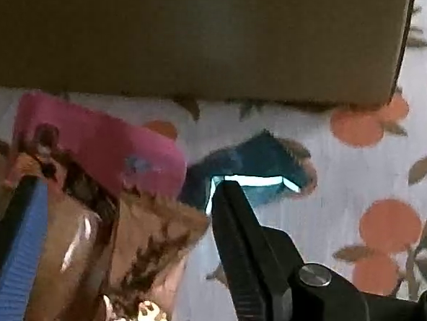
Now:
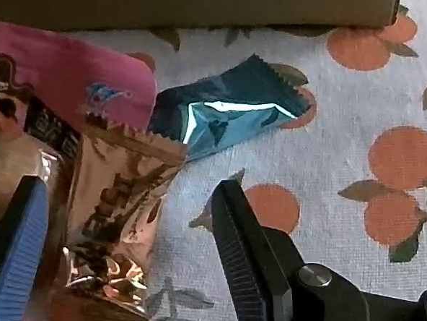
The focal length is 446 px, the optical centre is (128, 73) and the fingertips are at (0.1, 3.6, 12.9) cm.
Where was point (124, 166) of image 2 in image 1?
[156, 230]
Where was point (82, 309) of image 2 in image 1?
out of view
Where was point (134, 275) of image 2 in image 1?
[160, 318]
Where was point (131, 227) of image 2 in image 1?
[161, 280]
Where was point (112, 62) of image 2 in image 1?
[148, 140]
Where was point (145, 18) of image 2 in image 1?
[168, 88]
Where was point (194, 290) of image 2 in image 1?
out of view
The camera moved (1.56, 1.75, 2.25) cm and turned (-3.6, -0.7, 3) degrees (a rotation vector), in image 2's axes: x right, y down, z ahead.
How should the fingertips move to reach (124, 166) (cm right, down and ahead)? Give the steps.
Same point in image 1: (156, 230)
Lens distortion: small
Without the rotation = (156, 230) rotated by (3.6, 0.7, -3) degrees = (168, 198)
Disparity in x = 168 - 124 = 44 px
Pixels from centre = 168 - 128 = 40 px
Depth = (focal length * move right - pixels from centre * move ahead) / disparity = (446 * 1.56 - 40 * 2.25) / 44 = (695.76 - 90) / 44 = 605.76 / 44 = 13.8 cm
Right of the camera = (x - centre x) * depth / focal length = (124 - 128) * 13.8 / 446 = -0.1 cm
Down from the camera = (y - centre y) * depth / focal length = (166 - 73) * 13.8 / 446 = 2.9 cm
From the fingertips = (right, down, depth) - fingertips = (-0.1, 2.9, 13.8) - (0.1, 3.6, 12.9) = (-0.2, -0.7, 0.9) cm
Would closing now pinch that exact spot? maybe
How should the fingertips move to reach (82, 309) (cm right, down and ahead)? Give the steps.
Same point in image 1: out of view, so can't triangulate
Depth ~ 11.7 cm
Right of the camera ~ -1.4 cm
Down from the camera ~ 6.9 cm
From the fingertips = (right, down, depth) - fingertips = (-1.4, 6.9, 11.7) - (0.1, 3.6, 12.9) = (-1.5, 3.3, -1.2) cm
Would closing now pinch that exact spot? no
